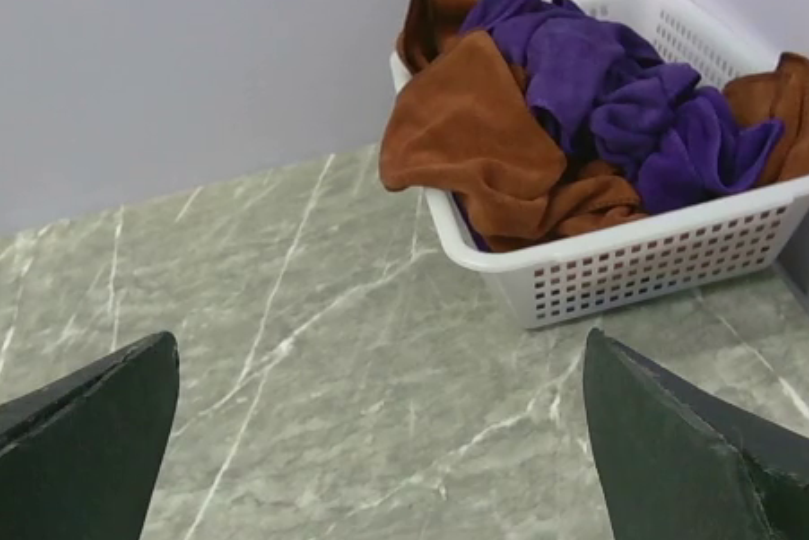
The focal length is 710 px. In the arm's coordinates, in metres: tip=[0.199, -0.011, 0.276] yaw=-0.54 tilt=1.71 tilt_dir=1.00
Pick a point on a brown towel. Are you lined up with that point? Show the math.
Brown towel: at (795, 95)
Going straight down, the gripper lands: below the image
Offset right in the image ≈ 0.223 m
Offset up in the image ≈ 0.314 m
Image right, in the arm's axes = (cos(yaw), sin(yaw)) = (cos(-0.54), sin(-0.54)) = (0.858, -0.514)
Image up, in the arm's axes = (-sin(yaw), cos(yaw)) = (0.514, 0.858)
Move = offset right · image right + offset up · image up = 0.223 · (0.858, -0.514) + 0.314 · (0.514, 0.858) = (0.353, 0.155) m
New position = tip + move = (0.199, -0.011) + (0.353, 0.155) = (0.552, 0.144) m
Length of the move = √(0.353² + 0.155²) = 0.386 m
Lined up (within 0.02 m)? 0.386 ≥ 0.02, so no
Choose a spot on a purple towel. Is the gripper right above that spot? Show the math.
Purple towel: at (600, 83)
Going straight down, the gripper lands: below the image
Offset right in the image ≈ 0.105 m
Offset up in the image ≈ 0.343 m
Image right, in the arm's axes = (cos(yaw), sin(yaw)) = (cos(-0.54), sin(-0.54)) = (0.858, -0.514)
Image up, in the arm's axes = (-sin(yaw), cos(yaw)) = (0.514, 0.858)
Move = offset right · image right + offset up · image up = 0.105 · (0.858, -0.514) + 0.343 · (0.514, 0.858) = (0.266, 0.240) m
New position = tip + move = (0.199, -0.011) + (0.266, 0.240) = (0.465, 0.229) m
Length of the move = √(0.266² + 0.240²) = 0.358 m
Lined up (within 0.02 m)? 0.358 ≥ 0.02, so no
